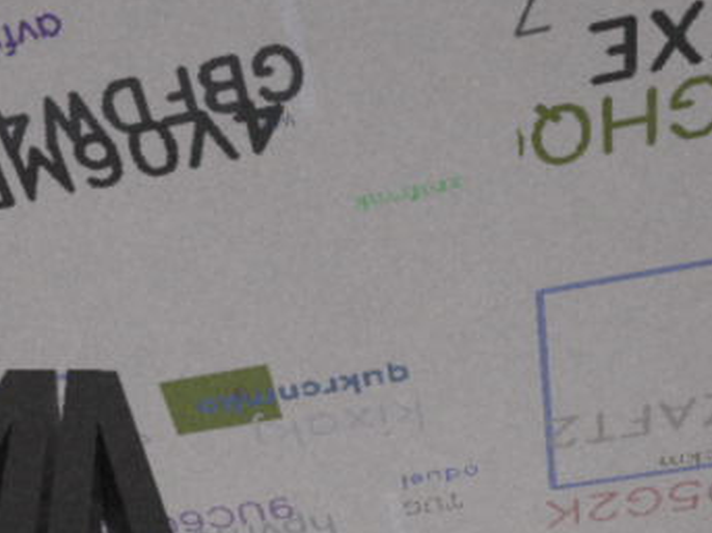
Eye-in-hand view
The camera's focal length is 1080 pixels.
estimated 3D distance, point (65, 177) to point (127, 363): 3.0 cm
Euclidean distance point (304, 403) to point (665, 467): 5.3 cm
range to point (65, 177): 11.9 cm
